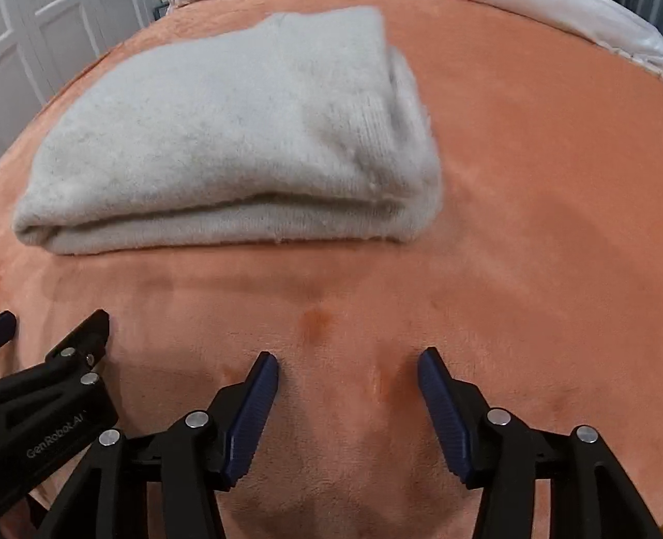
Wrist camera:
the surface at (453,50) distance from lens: 272 mm
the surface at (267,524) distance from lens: 81 mm
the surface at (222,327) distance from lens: 121 mm
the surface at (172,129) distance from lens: 115 mm
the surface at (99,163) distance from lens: 115 mm
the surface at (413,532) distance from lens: 77 mm
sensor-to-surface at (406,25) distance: 329 mm
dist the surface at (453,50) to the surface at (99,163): 346 mm
